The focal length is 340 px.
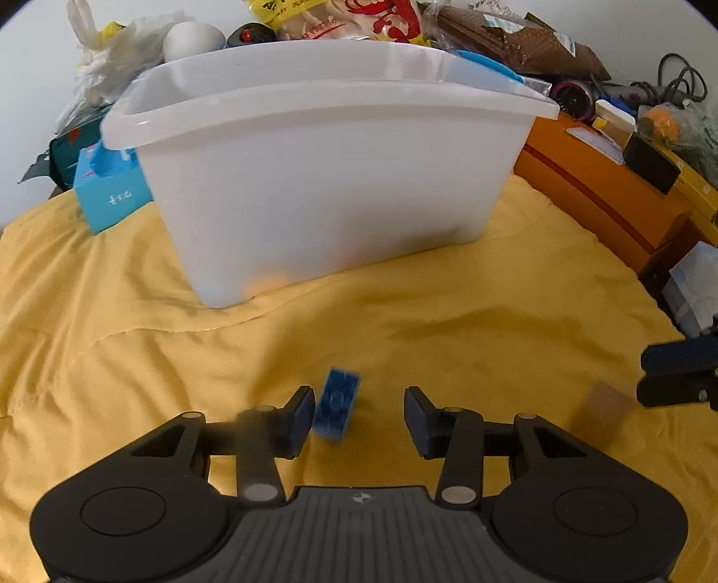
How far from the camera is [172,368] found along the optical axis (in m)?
0.17

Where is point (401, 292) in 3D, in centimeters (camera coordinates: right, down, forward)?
(2.9, -1.8, 22.2)

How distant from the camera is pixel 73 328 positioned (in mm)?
178

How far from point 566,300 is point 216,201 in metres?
0.25

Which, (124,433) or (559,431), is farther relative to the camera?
(124,433)

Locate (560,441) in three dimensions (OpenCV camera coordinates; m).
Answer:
(0.057, 0.034, 0.077)

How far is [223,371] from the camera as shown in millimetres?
174

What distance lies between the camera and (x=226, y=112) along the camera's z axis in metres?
0.10

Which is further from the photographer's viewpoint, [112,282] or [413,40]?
[413,40]

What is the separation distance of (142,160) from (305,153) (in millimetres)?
77

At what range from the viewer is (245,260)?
18.6 centimetres

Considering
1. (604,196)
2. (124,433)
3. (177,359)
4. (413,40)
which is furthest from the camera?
(413,40)

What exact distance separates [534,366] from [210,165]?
215 millimetres

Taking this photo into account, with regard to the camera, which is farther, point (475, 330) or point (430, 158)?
point (475, 330)

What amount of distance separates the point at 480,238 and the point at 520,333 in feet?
0.33

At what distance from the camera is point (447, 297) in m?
0.22

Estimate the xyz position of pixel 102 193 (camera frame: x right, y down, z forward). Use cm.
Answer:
(-23.4, -11.5, 22.3)

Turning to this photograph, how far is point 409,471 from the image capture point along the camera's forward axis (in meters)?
0.15

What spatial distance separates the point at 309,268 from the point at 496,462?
0.535 feet

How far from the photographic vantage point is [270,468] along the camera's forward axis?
0.227ft

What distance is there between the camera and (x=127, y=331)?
0.580 ft

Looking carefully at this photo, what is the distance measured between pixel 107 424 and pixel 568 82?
0.64 m

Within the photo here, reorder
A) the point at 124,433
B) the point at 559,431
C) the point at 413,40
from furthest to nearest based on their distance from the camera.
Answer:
the point at 413,40
the point at 124,433
the point at 559,431
